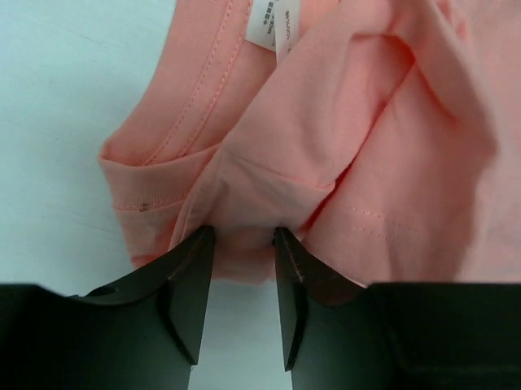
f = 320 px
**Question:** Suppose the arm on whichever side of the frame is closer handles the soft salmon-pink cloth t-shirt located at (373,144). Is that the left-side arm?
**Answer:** No.

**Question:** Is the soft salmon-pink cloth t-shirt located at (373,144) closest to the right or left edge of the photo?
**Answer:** Right.

